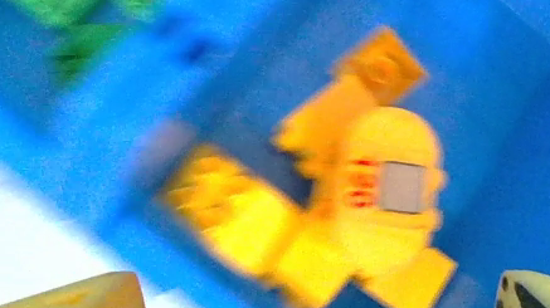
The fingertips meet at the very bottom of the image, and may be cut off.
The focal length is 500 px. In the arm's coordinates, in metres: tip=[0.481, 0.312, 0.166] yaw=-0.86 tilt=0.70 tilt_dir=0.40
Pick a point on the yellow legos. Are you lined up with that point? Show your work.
Yellow legos: at (342, 186)
Spot straight below the gripper: (252, 254)
Offset right in the image ≈ 0.030 m
Offset up in the image ≈ 0.026 m
Image right, in the arm's axes = (cos(yaw), sin(yaw)) = (cos(-0.86), sin(-0.86)) = (0.652, -0.758)
Image up, in the arm's axes = (-sin(yaw), cos(yaw)) = (0.758, 0.652)
Move = offset right * image right + offset up * image up = 0.030 * (0.652, -0.758) + 0.026 * (0.758, 0.652) = (0.039, -0.006) m
Goal = tip + move = (0.481, 0.312) + (0.039, -0.006) = (0.520, 0.306) m
Length of the move = sqrt(0.039^2 + (-0.006)^2) = 0.039 m
Lined up (within 0.02 m)? 0.039 >= 0.02, so no
